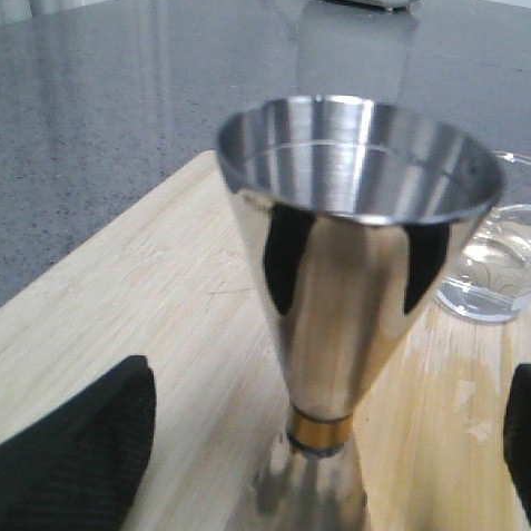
For a straight-on approach to the jigger @ [346, 265], what lateral and vertical repositioning does the gripper need first in inches?
Right: 0.1 inches and up: 1.7 inches
Report the depth value at the jigger @ [346, 265]. Answer in inches.
Roughly 3.0 inches
